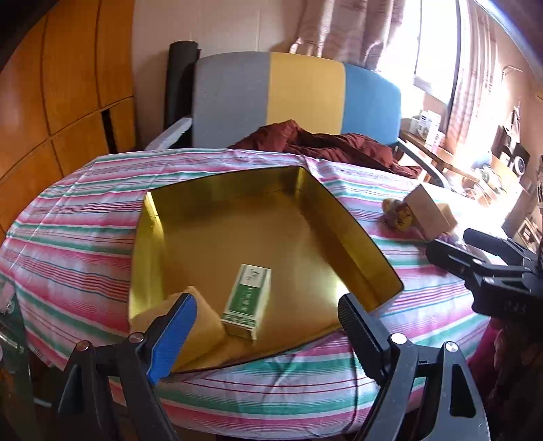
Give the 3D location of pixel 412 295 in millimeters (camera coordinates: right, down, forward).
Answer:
(210, 86, 238)

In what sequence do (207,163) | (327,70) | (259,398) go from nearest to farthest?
(259,398) → (207,163) → (327,70)

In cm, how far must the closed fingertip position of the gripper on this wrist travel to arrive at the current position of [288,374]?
10.6

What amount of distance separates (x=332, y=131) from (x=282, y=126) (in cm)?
44.4

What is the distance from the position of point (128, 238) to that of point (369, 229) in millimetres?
399

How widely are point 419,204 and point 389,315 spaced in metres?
0.204

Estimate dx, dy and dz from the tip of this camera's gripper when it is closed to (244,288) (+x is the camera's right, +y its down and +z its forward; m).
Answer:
(-0.022, 0.016, 0.066)

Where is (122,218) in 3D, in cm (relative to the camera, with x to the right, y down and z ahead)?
(-25.6, -3.1, 30.5)

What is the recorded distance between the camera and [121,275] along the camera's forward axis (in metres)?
0.230

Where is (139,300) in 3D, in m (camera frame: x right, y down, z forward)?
(-0.133, 0.068, 0.182)

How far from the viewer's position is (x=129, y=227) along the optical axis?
293mm

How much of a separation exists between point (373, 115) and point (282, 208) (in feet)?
2.999

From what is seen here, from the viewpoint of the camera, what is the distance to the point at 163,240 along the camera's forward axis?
28.0 cm

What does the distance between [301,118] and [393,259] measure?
0.851 metres

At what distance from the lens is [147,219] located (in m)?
0.277

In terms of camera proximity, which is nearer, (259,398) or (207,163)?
(259,398)

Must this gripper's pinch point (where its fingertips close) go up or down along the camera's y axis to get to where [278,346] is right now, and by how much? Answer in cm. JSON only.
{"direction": "down", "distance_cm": 7.7}

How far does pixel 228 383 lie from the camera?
0.158 meters

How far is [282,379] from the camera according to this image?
164 mm

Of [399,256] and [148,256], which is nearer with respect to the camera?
[148,256]

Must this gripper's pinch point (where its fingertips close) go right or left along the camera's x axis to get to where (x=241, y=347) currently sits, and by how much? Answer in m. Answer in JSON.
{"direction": "left", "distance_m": 0.025}

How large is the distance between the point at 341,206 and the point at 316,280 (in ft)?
0.352

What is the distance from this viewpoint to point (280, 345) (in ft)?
0.632

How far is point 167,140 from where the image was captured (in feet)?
2.060

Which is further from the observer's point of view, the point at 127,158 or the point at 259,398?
the point at 127,158

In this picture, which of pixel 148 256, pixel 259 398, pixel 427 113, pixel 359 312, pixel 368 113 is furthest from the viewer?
pixel 427 113

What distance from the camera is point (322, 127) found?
90.1cm
